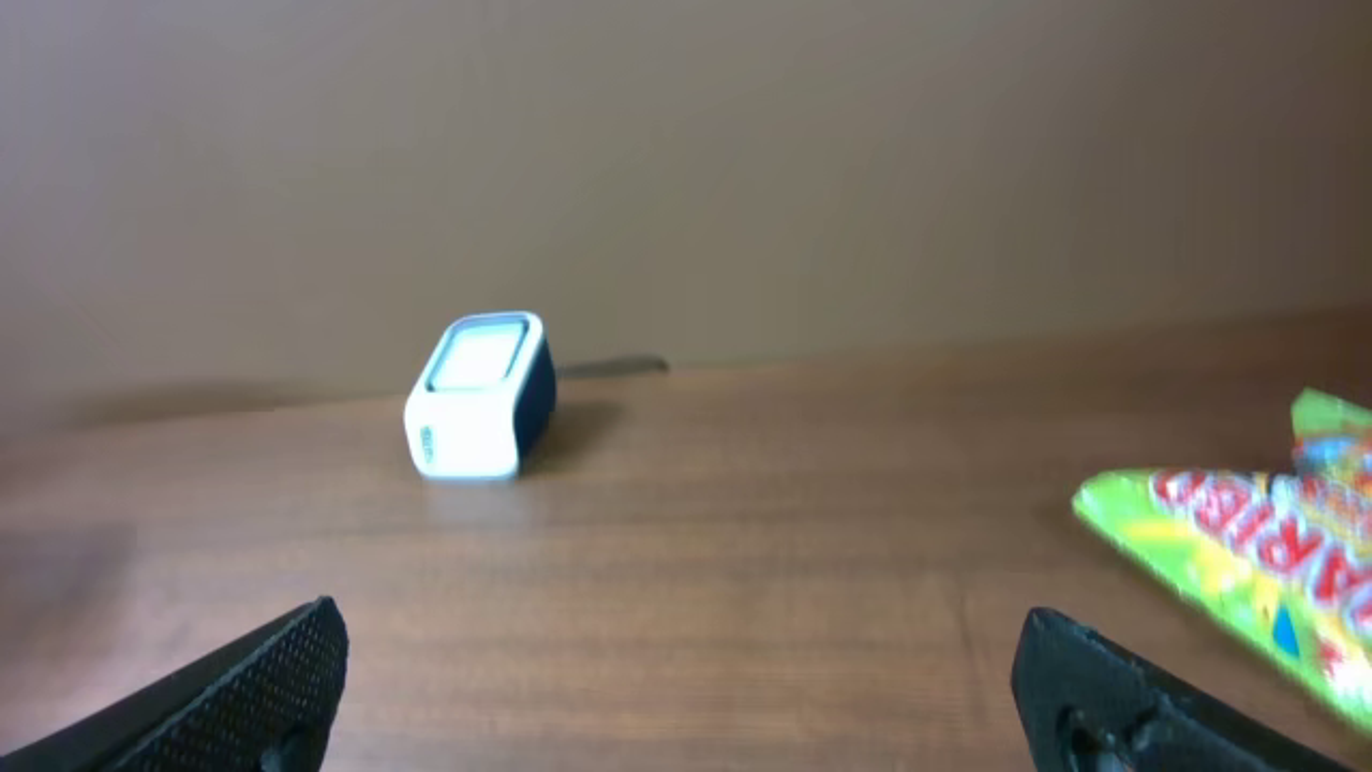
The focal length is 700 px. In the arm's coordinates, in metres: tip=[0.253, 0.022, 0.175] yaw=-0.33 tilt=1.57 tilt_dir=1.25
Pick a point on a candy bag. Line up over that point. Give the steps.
Candy bag: pixel (1255, 539)
Going straight down, the gripper lands: below the image
Offset right in the image ≈ 0.226 m
Offset up in the image ≈ 0.173 m
Image right, in the arm's axes = (cos(yaw), sin(yaw)) = (cos(-0.33), sin(-0.33)) = (0.946, -0.324)
Image up, in the arm's axes = (-sin(yaw), cos(yaw)) = (0.324, 0.946)
Move = offset right × image right + offset up × image up = 0.226 × (0.946, -0.324) + 0.173 × (0.324, 0.946) = (0.270, 0.090) m
Goal = tip + move = (0.253, 0.022) + (0.270, 0.090) = (0.523, 0.112) m
Distance to move = √(0.270² + 0.090²) = 0.285 m
Already lined up (within 0.02 m)? 0.285 ≥ 0.02, so no
